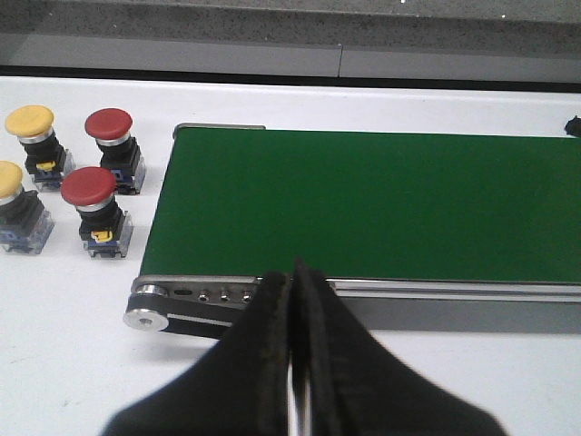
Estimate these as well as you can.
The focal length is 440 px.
Operator: Depth estimate for pixel (493, 401), please. Use a full sentence.
Robot: The picture puts pixel (493, 401) at a depth of 31 centimeters.
Operator: Depth of pixel (467, 123) from the viewer? Use a full sentence.
Robot: The depth at pixel (467, 123) is 52 centimeters.
Operator: Tell me the distance between pixel (530, 281) and pixel (493, 401). Use a full sentence.
Robot: The actual distance between pixel (530, 281) and pixel (493, 401) is close to 9 centimeters.
Operator: Relative to the camera, is pixel (124, 163) farther off than pixel (161, 224)? Answer yes or no.
Robot: Yes
Operator: How much is the distance from pixel (467, 123) to pixel (124, 163)? Use a full sentence.
Robot: distance from pixel (467, 123) to pixel (124, 163) is roughly 38 centimeters
Operator: Could you tell me how far apart pixel (512, 70) and pixel (161, 224) really are? Use a full sentence.
Robot: The vector from pixel (512, 70) to pixel (161, 224) has a length of 47 centimeters.
Operator: which is nearer, pixel (512, 70) or pixel (530, 281)
Use a full sentence.
Robot: Looking at pixel (512, 70) and pixel (530, 281), the camera sits closer to pixel (530, 281).
